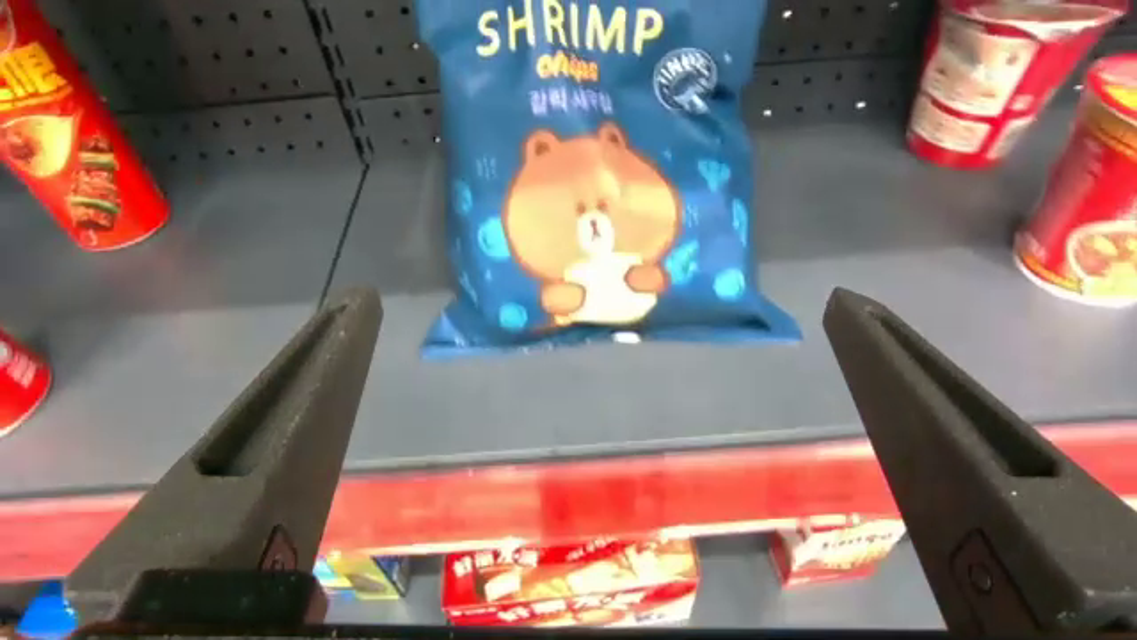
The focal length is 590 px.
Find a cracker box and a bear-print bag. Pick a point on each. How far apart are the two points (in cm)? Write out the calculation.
Cracker box: at (601, 584), depth ~ 52.8 cm
Bear-print bag: at (597, 141), depth ~ 26.5 cm
Gap across the image ~ 32.2 cm
Depth gap = 52.8 - 26.5 = 26.3 cm
Straight-line distance = sqrt(gap across the image**2 + depth gap**2) = sqrt(32.2**2 + 26.3**2) = 41.6 cm
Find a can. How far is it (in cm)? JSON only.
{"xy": [1075, 242], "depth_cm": 31.2}
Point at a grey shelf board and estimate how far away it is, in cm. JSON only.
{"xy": [885, 224], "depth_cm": 38.6}
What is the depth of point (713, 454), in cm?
28.6
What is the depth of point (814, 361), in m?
0.315
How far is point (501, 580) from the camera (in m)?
0.533
